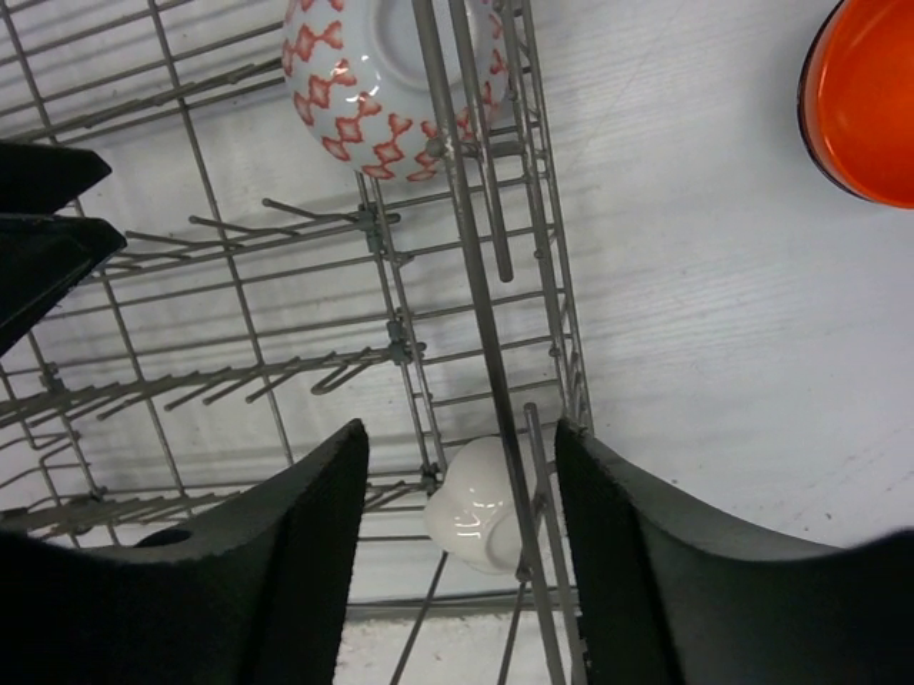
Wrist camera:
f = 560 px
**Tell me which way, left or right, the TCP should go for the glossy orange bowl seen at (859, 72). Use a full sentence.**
The glossy orange bowl seen at (859, 72) lies to the gripper's right.

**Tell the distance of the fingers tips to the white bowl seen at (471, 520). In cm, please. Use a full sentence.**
The gap between the jaw tips and the white bowl seen at (471, 520) is about 20.0 centimetres.

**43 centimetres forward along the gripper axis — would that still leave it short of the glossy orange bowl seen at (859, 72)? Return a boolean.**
False

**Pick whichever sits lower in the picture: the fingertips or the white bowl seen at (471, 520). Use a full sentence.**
In the picture, the white bowl seen at (471, 520) appears lower than the fingertips.

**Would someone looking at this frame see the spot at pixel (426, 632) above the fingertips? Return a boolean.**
False.

